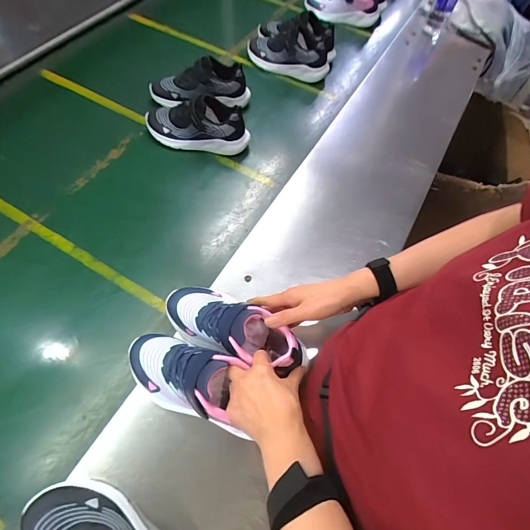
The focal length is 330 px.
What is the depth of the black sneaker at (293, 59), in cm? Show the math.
Opposite edges: (248, 44), (329, 68)
Physical size across the line of sight ≈ 23.0 cm
Size in the image = √((329 - 248)² + (68 - 44)²) = 84 px
Depth = focal length · physical size / size in the image = 330 · 23.0 / 84 = 90.4 cm
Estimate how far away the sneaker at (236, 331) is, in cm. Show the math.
Opposite edges: (165, 303), (306, 355)
Physical size across the line of sight ≈ 22.2 cm
Size in the image = √((306 - 165)² + (355 - 303)²) = 150 px
Depth = focal length · physical size / size in the image = 330 · 22.2 / 150 = 48.8 cm
